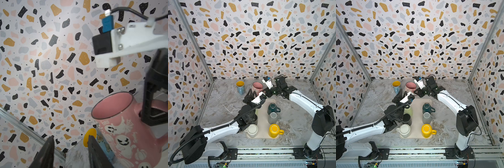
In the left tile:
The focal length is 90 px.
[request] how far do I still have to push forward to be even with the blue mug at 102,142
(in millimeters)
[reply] Approximately 187 mm.
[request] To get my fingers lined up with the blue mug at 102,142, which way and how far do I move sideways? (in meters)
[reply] Probably 0.129 m right.
